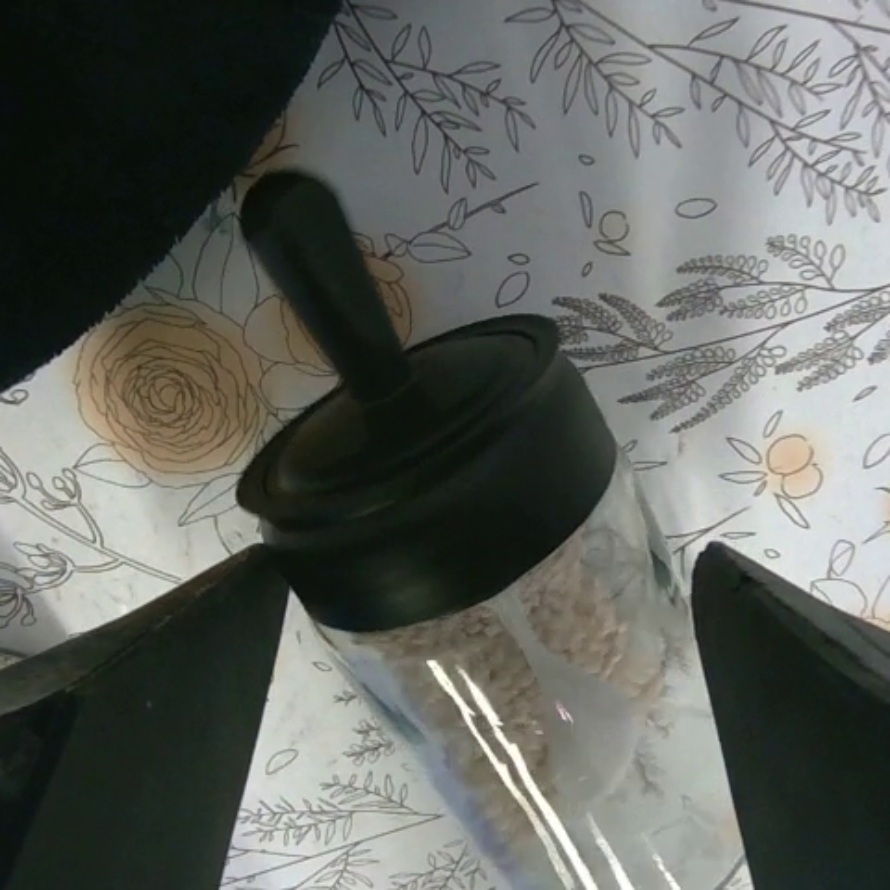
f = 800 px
I need to line up with the bottle. How far sideways (millimeters)? Left 7 mm
